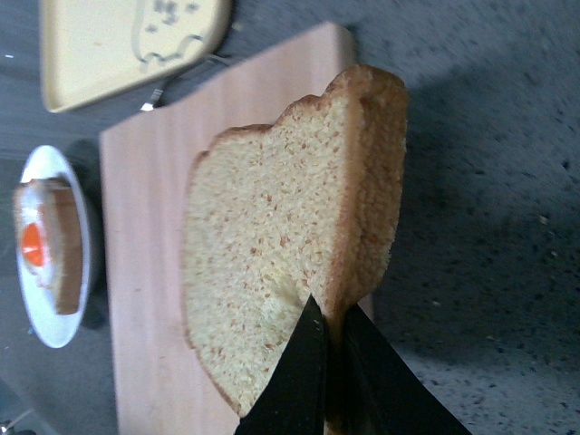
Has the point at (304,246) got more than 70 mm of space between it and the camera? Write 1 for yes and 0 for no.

1

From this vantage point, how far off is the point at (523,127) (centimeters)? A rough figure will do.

13

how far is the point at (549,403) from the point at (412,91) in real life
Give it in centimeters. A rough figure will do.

13

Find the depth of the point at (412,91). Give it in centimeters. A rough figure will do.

15

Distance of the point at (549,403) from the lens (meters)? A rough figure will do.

0.13

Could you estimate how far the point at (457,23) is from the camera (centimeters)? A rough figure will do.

14

